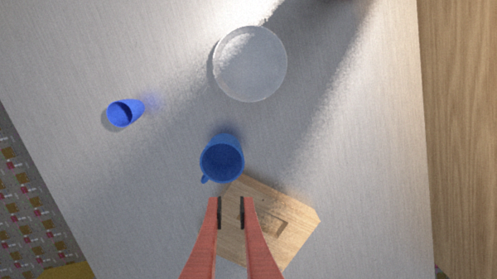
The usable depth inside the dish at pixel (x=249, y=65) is 3.6 centimeters.
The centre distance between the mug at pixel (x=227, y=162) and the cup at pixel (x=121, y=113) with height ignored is 20.8 centimeters.
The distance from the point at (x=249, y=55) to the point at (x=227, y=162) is 23.1 centimeters.
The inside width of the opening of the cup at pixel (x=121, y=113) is 4.7 centimeters.
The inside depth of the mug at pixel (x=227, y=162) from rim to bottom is 6.8 centimeters.
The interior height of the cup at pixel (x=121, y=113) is 7.1 centimeters.
